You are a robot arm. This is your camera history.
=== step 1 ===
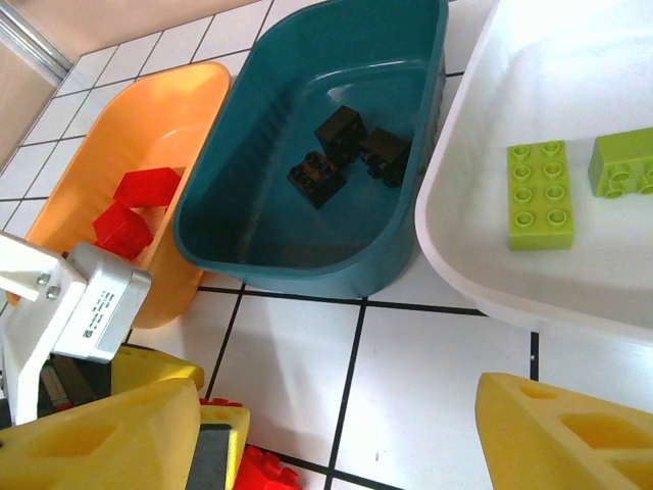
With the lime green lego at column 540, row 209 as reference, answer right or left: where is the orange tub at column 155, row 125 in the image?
Left.
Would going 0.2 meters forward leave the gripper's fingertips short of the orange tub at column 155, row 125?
Yes.
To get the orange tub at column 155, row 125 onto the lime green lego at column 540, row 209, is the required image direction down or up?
Down.
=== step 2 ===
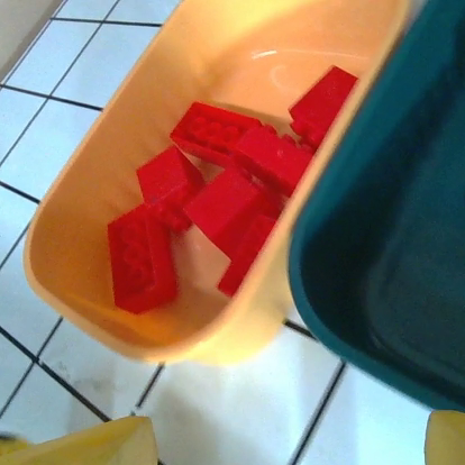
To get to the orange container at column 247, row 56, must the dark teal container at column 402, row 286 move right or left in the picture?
Left.
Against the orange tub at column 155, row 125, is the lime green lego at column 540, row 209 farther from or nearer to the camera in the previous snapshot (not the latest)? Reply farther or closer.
Closer.
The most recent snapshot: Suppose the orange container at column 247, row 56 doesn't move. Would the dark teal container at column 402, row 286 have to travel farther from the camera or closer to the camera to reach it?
Farther.
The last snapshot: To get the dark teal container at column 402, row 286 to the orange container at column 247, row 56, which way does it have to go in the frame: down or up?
Up.
